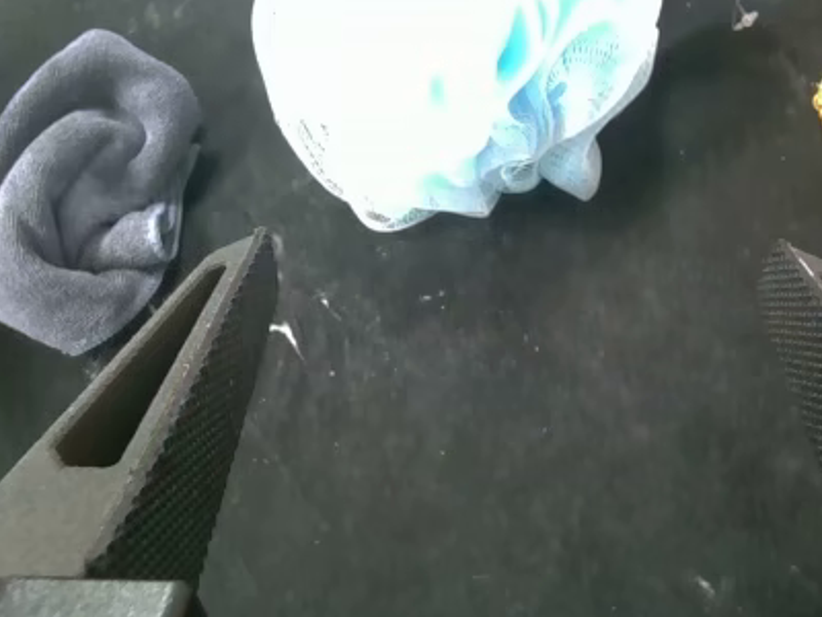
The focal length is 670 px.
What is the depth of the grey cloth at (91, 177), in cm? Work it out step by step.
Actual span ≈ 12.7 cm
Endpoints: (13, 328), (153, 58)
Span in the image = √((153 - 13)² + (328 - 58)²) = 304 px
Depth = focal length · actual span / span in the image = 670 · 12.7 / 304 = 28.0 cm
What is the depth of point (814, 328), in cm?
10.2
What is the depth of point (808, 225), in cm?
21.9
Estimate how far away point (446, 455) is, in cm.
21.9
